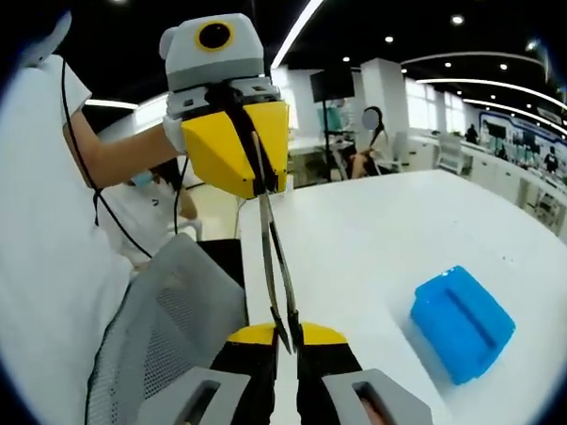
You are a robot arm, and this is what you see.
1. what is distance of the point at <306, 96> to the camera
400 cm
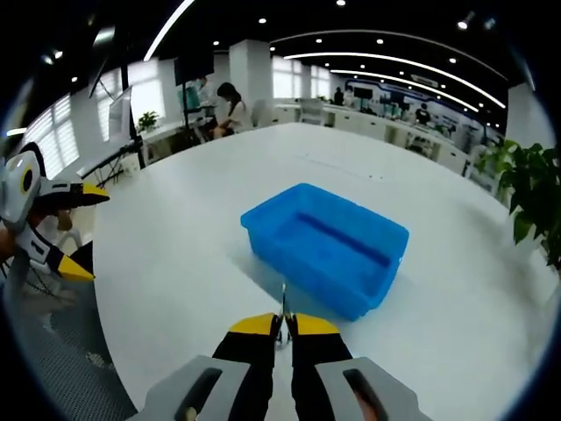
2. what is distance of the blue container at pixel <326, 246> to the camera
24 cm
